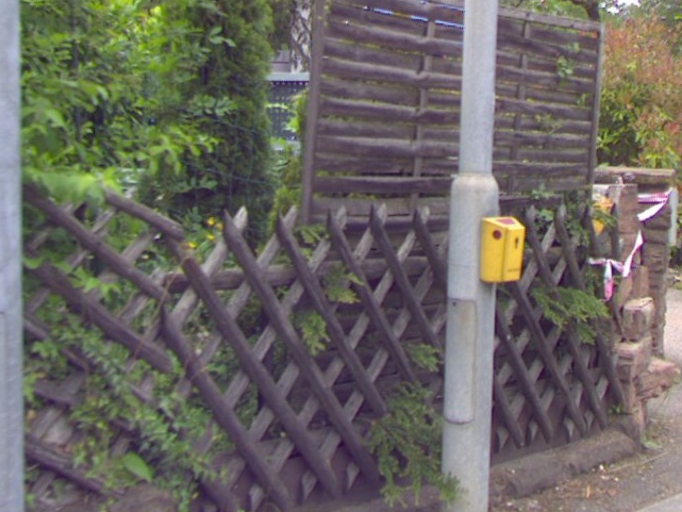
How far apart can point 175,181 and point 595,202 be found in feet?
5.95

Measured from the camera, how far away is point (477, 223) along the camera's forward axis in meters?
3.52

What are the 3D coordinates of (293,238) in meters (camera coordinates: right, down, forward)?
(-0.16, -0.06, 3.55)

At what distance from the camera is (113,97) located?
2709mm

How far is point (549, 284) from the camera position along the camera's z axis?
174 inches

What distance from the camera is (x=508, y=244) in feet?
13.8

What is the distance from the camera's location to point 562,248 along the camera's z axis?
4.51 metres

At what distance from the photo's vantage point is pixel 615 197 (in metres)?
5.35

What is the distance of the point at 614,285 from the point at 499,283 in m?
0.59

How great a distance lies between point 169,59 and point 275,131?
681 mm

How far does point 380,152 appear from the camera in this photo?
377cm

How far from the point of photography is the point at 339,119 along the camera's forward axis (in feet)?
11.8

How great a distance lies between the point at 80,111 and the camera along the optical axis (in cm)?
291

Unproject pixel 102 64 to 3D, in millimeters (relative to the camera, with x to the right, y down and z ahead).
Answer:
(-802, -621, 3467)

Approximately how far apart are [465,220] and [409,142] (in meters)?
0.45

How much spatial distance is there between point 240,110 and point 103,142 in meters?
1.84

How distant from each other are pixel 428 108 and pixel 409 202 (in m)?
0.35

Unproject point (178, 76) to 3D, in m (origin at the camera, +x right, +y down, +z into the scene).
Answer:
(-0.69, -0.74, 4.40)
